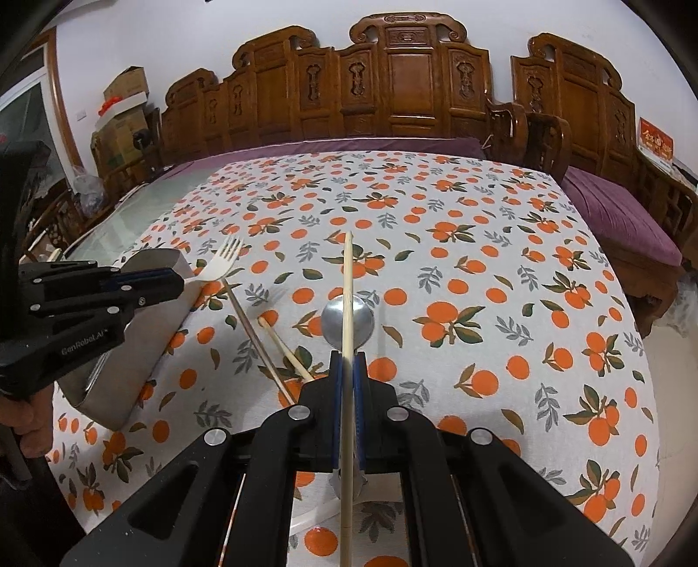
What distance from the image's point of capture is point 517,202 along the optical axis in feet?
1.126

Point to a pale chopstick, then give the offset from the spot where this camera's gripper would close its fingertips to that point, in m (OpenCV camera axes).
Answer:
(348,297), offset (-0.001, -0.035, 0.020)

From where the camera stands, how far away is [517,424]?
0.145 meters

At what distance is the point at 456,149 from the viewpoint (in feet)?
2.756

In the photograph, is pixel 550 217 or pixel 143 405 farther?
pixel 550 217

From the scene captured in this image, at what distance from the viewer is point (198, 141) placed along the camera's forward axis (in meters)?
1.352

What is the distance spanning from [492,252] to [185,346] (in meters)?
0.342

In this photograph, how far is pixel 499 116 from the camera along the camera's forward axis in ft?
2.019

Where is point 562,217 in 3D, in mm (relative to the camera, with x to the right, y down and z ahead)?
(341, -122, 310)

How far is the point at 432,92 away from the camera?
0.863 m

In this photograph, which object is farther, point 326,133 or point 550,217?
point 326,133

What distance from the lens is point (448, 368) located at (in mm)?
186

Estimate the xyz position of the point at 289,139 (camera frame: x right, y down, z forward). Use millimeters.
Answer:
(-294, -792, 1188)

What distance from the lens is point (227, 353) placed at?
8.66 inches

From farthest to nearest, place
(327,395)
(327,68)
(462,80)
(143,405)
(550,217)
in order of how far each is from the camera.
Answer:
(327,68), (462,80), (550,217), (143,405), (327,395)

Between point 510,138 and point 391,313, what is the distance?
23.49 inches

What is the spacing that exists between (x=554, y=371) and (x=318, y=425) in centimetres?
19.9

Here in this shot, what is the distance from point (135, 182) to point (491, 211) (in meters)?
2.064
